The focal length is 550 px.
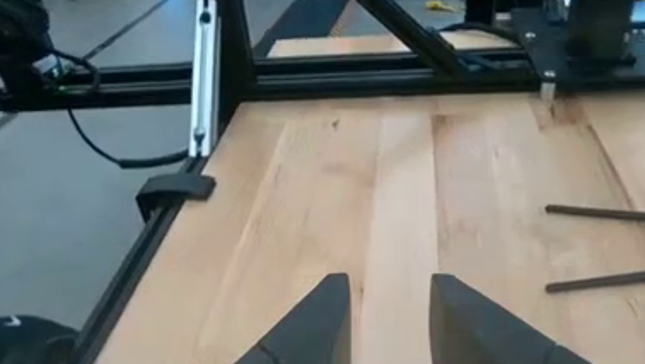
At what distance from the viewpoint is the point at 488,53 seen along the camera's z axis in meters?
0.564

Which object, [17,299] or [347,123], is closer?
[347,123]

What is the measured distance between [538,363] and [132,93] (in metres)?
0.588

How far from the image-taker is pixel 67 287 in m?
1.587

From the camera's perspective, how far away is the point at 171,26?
3438 mm

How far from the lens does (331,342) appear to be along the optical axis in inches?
2.90

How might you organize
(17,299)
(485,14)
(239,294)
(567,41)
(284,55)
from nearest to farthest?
(239,294)
(567,41)
(284,55)
(485,14)
(17,299)

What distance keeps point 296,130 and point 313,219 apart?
139 mm

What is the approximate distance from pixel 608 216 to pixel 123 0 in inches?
169.89

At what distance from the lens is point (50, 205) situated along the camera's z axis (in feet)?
6.421

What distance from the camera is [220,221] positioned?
0.415 m

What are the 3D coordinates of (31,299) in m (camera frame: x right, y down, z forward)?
(-0.815, 0.331, 1.564)

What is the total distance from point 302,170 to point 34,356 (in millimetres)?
239

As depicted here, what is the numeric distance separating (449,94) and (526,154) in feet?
0.422

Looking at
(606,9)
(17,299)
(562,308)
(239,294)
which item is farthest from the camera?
(17,299)

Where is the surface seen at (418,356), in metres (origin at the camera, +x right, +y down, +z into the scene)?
(0.052, 0.093, 0.292)

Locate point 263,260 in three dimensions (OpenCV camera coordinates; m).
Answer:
(-0.039, 0.053, 0.372)

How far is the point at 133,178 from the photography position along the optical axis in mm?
2053

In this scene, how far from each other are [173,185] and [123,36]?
3.233 metres

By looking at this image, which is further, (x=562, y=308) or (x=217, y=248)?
(x=217, y=248)

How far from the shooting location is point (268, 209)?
421 mm

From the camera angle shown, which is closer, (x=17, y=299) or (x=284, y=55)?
(x=284, y=55)

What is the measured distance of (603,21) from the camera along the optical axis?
1.630ft
